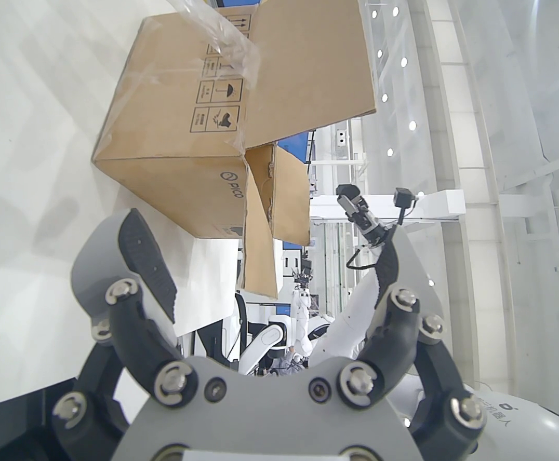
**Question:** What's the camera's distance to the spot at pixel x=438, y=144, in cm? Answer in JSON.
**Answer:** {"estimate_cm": 751}

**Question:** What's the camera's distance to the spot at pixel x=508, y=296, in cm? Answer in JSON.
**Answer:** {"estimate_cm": 657}

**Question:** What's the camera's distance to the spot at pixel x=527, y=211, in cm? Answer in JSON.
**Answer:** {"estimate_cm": 663}

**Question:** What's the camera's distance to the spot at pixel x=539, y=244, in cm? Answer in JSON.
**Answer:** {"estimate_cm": 633}

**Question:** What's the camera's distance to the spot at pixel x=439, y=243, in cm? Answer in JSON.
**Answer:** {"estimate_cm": 790}

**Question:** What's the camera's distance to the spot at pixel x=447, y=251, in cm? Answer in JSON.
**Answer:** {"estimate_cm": 767}

